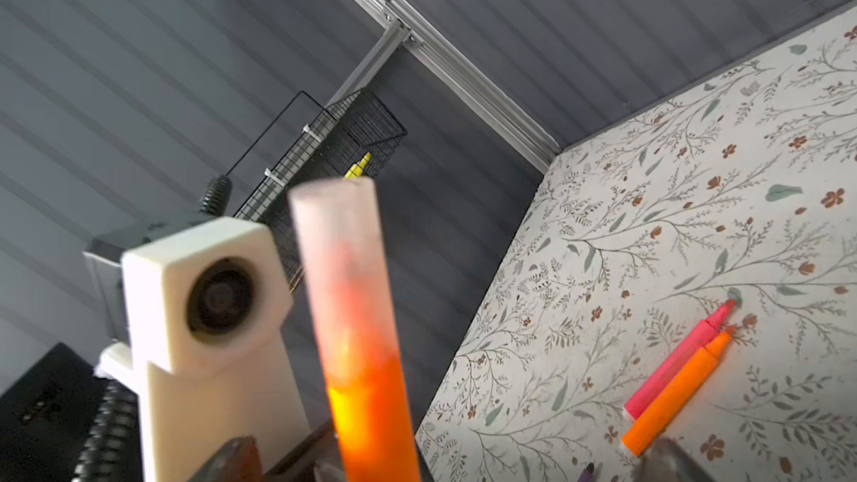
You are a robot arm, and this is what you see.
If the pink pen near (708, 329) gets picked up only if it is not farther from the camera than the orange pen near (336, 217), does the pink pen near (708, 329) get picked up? No.
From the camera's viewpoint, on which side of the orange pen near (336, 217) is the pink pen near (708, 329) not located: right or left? Left.
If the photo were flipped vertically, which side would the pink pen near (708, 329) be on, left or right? Right.
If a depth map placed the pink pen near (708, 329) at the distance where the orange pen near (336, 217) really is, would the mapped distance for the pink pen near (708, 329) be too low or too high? Too low.
